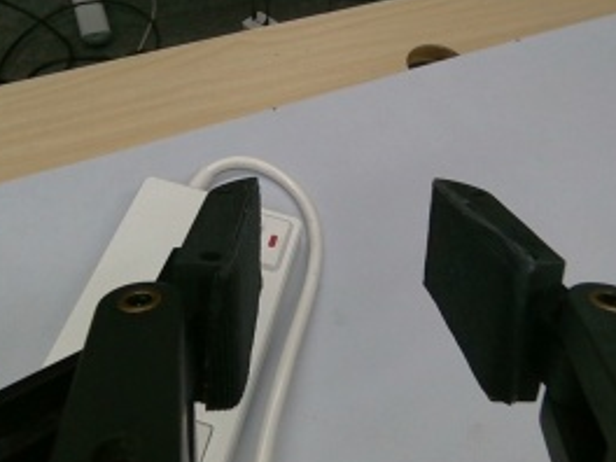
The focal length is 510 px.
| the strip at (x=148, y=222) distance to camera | 0.248 m |
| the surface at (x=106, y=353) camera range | 0.064 m |
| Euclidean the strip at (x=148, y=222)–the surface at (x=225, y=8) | 1.280 m |
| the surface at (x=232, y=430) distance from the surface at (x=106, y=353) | 0.155 m |
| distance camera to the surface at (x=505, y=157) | 0.318 m |
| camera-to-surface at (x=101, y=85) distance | 0.345 m |
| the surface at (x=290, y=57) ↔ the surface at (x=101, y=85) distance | 0.135 m |
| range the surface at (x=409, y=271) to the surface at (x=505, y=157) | 0.109 m |
